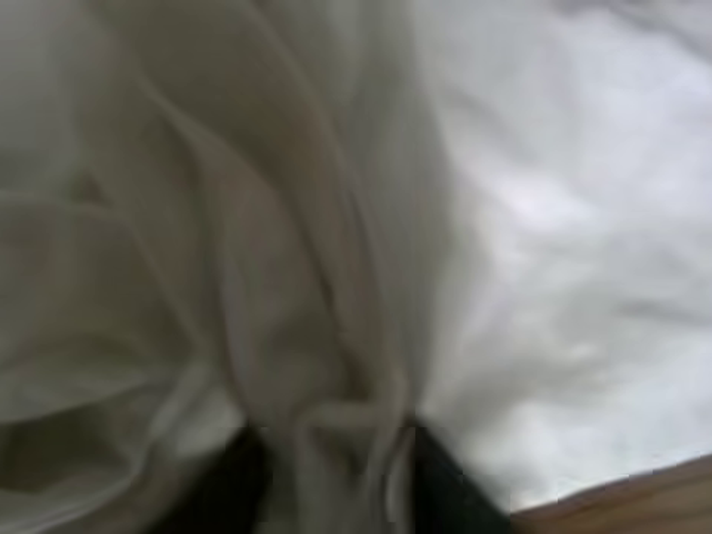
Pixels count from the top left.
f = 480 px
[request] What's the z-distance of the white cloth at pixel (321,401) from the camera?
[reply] Close to 12 centimetres.
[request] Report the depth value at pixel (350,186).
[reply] It's roughly 12 centimetres from the lens.
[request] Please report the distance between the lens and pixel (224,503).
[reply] Its depth is about 7 centimetres.
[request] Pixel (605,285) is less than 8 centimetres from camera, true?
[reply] no
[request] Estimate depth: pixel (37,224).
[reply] Pixel (37,224) sits about 10 centimetres away.
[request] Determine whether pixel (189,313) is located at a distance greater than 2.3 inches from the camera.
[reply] yes
